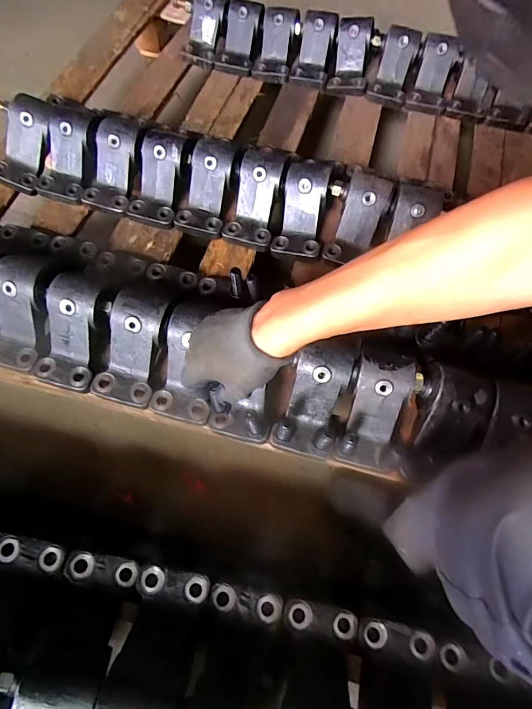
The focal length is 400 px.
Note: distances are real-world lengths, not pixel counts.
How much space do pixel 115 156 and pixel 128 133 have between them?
4.2 centimetres

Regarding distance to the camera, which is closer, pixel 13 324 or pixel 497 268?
pixel 497 268

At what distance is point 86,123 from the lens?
2.160 ft

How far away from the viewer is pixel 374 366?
49.0 cm

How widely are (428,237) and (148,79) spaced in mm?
797

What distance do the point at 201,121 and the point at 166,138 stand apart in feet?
0.63

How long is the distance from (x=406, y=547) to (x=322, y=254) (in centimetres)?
43.4

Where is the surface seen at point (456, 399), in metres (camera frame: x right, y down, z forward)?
(0.234, 0.055, 0.485)

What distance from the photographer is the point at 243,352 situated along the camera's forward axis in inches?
14.79

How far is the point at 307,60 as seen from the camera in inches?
33.69

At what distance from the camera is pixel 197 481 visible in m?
0.61

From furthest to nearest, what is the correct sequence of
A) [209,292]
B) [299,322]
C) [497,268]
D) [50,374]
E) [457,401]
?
[209,292], [50,374], [457,401], [299,322], [497,268]

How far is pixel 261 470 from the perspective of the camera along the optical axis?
638 millimetres

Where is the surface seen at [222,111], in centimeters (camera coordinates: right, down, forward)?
(-9.0, -49.5, 80.6)

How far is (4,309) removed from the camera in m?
0.54

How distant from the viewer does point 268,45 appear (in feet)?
2.76

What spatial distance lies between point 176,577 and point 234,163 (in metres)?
0.61

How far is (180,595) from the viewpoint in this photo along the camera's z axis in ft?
1.44

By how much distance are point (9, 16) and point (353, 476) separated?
1.48 m

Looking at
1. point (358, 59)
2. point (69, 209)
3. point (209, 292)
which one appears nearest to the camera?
point (209, 292)

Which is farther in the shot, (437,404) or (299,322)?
(437,404)

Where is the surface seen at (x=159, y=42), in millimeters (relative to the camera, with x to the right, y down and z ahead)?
(-271, -797, 1011)

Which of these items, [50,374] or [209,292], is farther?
[209,292]
